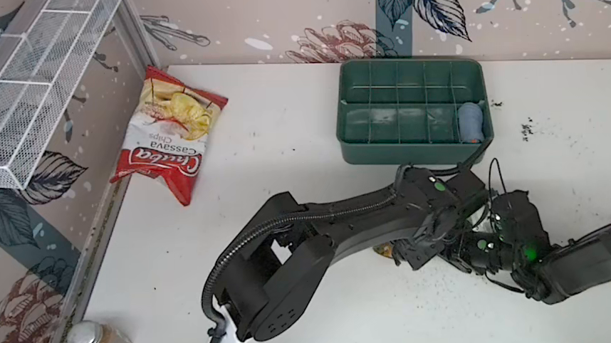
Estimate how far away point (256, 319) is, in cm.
50.3
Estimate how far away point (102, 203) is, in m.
1.057
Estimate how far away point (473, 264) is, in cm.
84.2
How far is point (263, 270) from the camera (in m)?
0.526
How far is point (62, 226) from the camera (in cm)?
94.1
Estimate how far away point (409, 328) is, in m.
0.851
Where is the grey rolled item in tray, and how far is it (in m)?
(470, 117), 1.040 m
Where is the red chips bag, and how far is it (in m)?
(173, 119), 1.052 m
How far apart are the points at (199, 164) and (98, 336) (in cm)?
35.9
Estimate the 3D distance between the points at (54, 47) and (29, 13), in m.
0.060
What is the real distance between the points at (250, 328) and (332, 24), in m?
0.798
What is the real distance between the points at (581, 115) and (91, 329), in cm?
99.4
